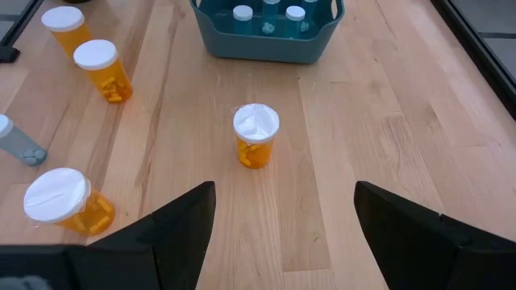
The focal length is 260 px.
If a level laser beam moves upward across the image from its bottom, which of the small bottle at 17,143 or the close white cap at 58,192 does it cross first?
[A] the small bottle
[B] the close white cap
Answer: B
After a quarter turn clockwise of the image, which of the small bottle at 17,143 or the close white cap at 58,192 lies closer to the left edge?
[A] the close white cap
[B] the small bottle
Answer: A
If I flick the close white cap at 58,192 sideways toward whichever left-or-right border of the image is farthest, does it go right or left?
[A] right
[B] left
Answer: A
